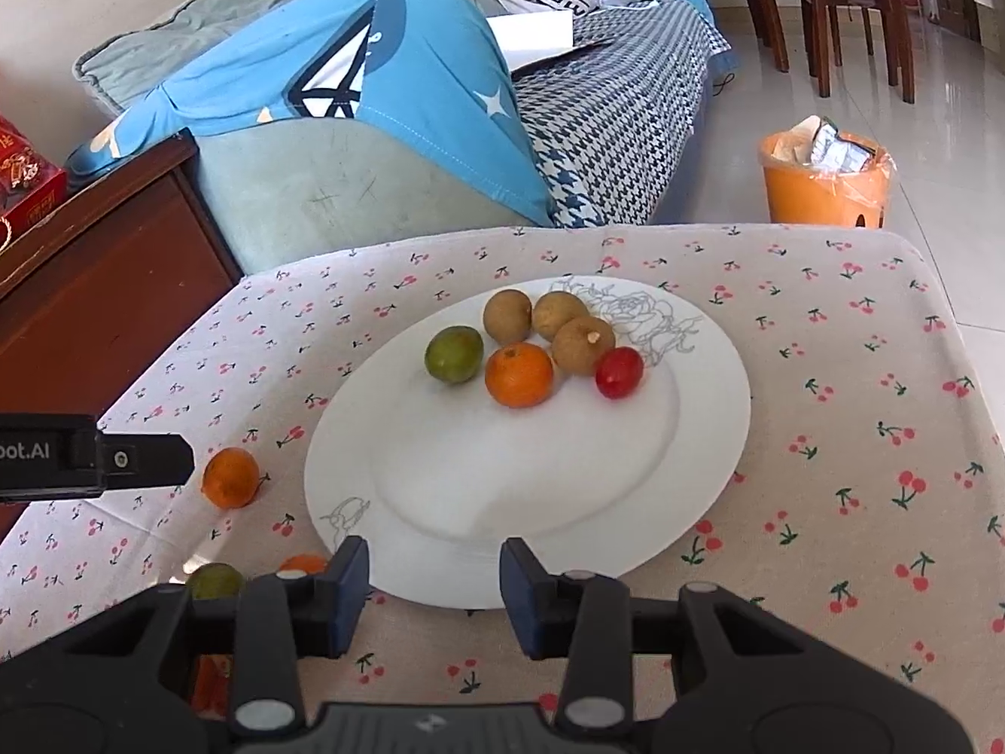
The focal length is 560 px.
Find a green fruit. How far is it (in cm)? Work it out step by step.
Position in the image: (455, 352)
Edge pixels: (454, 326), (454, 383)
Apparent size = 383 - 326 = 57 px
Physical size ≈ 3.0 cm
Distance = focal length × physical size / apparent size = 560 × 3.0 / 57 = 29.5 cm
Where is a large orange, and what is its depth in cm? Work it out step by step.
Position in the image: (518, 369)
Edge pixels: (485, 375), (553, 375)
Apparent size = 553 - 485 = 68 px
Physical size ≈ 3.1 cm
Distance = focal length × physical size / apparent size = 560 × 3.1 / 68 = 25.5 cm
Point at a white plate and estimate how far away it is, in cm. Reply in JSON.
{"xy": [421, 468], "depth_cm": 25.1}
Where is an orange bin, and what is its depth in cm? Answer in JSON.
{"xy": [802, 195], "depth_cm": 53.5}
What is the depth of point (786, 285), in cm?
25.4
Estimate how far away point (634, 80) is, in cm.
68.3
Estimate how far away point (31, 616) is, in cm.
27.2
